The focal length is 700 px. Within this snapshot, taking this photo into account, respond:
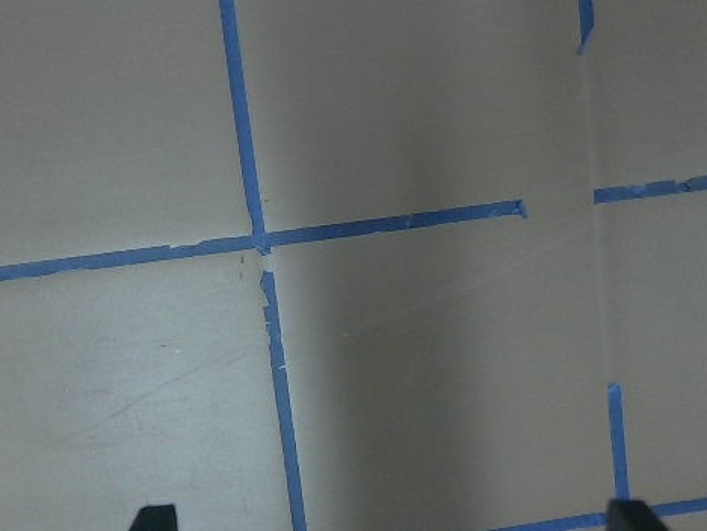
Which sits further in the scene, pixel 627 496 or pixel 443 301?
pixel 627 496

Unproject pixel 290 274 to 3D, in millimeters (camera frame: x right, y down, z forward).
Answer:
(-44, 6, 489)

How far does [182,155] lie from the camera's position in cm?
47.5

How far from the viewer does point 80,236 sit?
47.6 centimetres

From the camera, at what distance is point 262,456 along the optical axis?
502mm

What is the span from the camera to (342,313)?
49.4 centimetres

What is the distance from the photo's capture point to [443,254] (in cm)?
49.4

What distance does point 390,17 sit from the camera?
1.557 ft

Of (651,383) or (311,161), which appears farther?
(651,383)

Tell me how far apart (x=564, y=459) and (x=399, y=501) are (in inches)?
4.90

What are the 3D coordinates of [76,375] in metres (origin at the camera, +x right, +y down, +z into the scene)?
(-0.195, 0.077, 0.486)

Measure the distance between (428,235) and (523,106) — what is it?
11.0 centimetres

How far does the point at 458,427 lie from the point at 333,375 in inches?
3.89

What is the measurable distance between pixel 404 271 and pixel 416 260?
0.01 metres

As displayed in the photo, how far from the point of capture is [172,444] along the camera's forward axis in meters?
0.50

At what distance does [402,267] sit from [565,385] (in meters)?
0.15

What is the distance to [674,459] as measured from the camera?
0.52m

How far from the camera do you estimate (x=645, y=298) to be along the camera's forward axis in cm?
50.8

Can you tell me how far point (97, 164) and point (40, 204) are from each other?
48 millimetres

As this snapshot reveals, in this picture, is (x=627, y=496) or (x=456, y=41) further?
(x=627, y=496)

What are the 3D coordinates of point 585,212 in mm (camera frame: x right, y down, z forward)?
(163, -37, 498)
